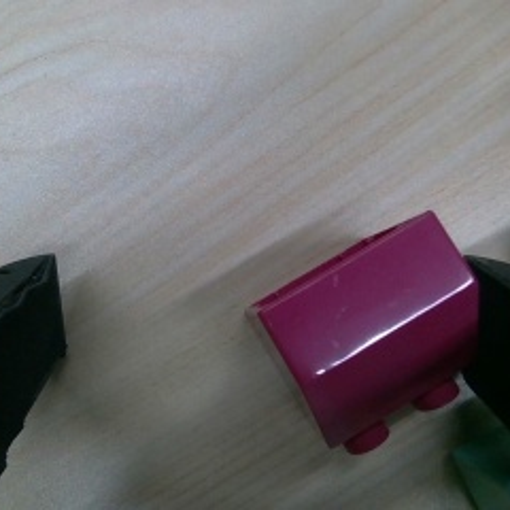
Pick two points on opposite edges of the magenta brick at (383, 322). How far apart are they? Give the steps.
Actual size ~ 3.3 cm
Edge pixels: (292, 377), (471, 270)
Apparent size = sqrt((471 - 292)**2 + (377 - 270)**2) = 209 px
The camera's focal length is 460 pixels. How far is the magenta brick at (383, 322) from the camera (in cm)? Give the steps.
Distance from the camera = focal length * actual size / apparent size = 460 * 3.3 / 209 = 7.3 cm
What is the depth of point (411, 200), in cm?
10.3
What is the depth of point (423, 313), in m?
0.075
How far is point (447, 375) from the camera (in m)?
0.078
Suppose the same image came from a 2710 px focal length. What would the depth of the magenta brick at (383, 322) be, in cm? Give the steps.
Distance from the camera = focal length * actual size / apparent size = 2710 * 3.3 / 209 = 42.8 cm
